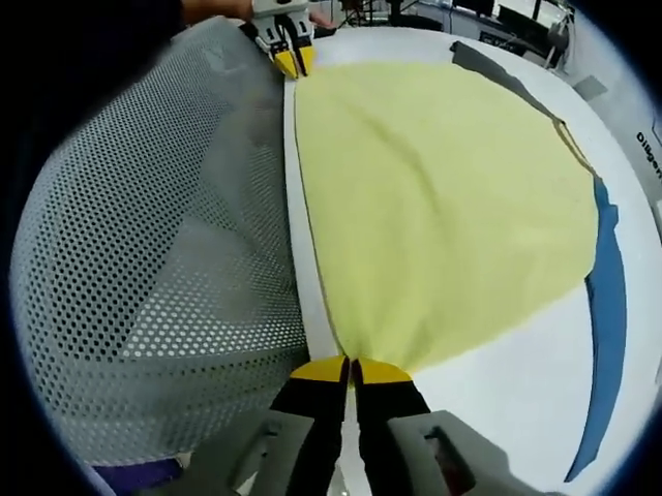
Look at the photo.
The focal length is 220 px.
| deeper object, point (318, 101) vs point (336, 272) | point (318, 101) |
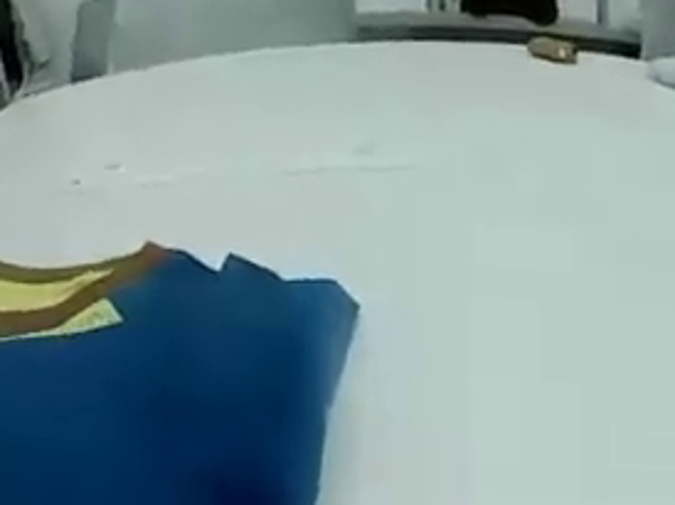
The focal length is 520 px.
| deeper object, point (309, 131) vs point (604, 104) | point (604, 104) |
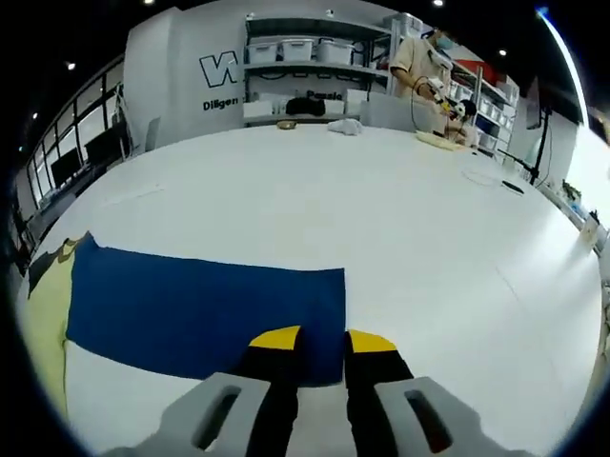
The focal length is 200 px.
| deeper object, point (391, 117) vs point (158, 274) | point (391, 117) |
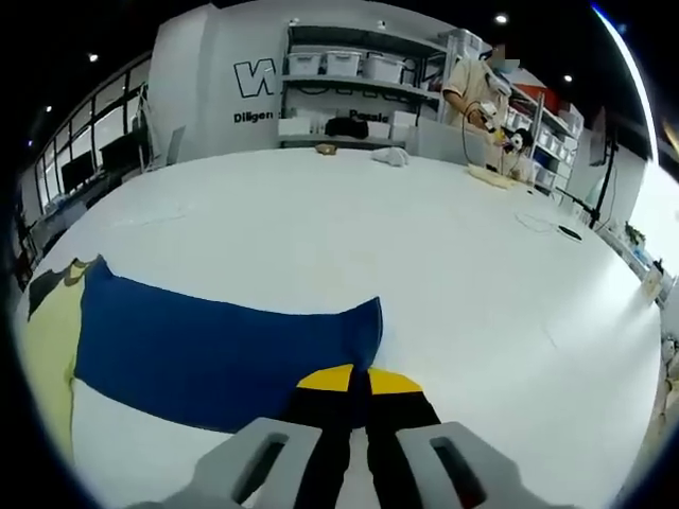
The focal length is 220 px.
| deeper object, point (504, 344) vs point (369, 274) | point (369, 274) |
